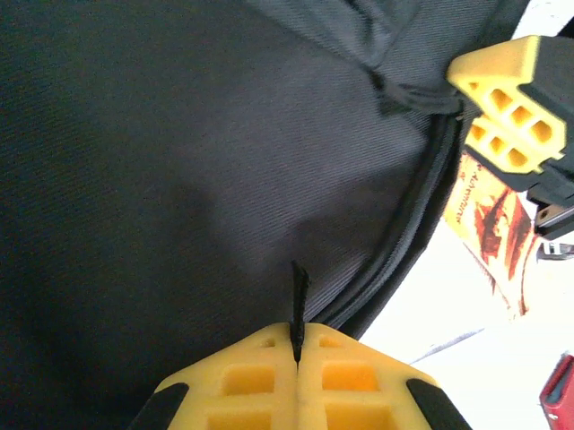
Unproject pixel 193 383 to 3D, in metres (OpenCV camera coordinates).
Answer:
(-0.018, 0.031, 0.065)

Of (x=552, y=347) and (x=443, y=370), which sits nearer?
(x=443, y=370)

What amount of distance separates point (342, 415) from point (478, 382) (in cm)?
30.9

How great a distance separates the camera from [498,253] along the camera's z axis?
0.298 meters

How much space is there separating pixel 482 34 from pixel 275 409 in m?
0.212

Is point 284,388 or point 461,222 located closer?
point 284,388

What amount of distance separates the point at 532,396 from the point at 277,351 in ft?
1.298

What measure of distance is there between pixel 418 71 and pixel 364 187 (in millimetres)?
66

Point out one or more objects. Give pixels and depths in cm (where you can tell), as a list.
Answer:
- orange book [489,224]: 28.2 cm
- zip [408,233]

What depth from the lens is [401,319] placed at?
0.257 meters

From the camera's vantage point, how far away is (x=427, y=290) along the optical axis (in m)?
0.272

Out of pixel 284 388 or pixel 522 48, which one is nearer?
pixel 284 388

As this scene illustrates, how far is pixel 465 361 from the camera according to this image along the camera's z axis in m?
0.293

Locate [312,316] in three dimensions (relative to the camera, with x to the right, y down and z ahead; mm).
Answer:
(9, 40, 138)

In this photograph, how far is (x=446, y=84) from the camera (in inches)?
7.00

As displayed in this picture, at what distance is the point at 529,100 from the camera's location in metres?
0.154

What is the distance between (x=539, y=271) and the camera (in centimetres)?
35.3

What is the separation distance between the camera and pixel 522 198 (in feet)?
1.019
